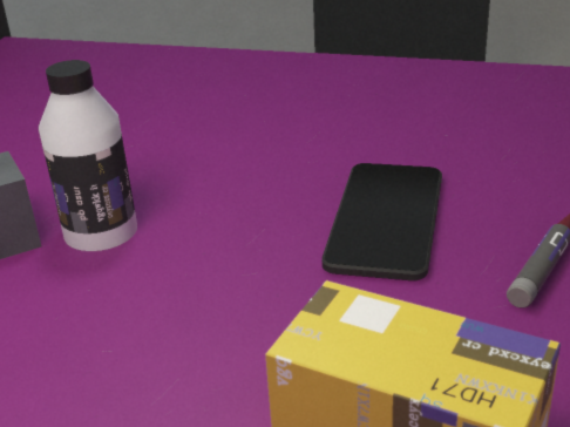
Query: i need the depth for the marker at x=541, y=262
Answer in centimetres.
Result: 54.8
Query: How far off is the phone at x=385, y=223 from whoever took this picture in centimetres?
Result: 61.2
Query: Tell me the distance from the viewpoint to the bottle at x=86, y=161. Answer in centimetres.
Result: 57.9
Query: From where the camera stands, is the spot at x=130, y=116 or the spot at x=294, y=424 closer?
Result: spot at x=294, y=424
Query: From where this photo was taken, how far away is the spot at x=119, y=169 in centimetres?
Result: 60.0
